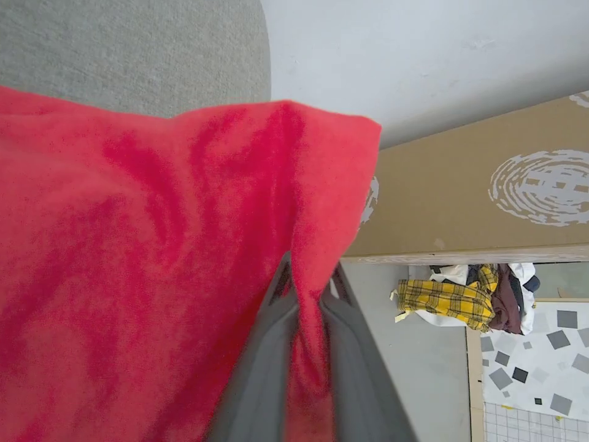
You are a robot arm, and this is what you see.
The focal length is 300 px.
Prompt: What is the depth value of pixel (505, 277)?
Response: 84.3 centimetres

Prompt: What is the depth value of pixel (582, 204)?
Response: 39.0 centimetres

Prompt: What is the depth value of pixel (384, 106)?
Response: 61.0 centimetres

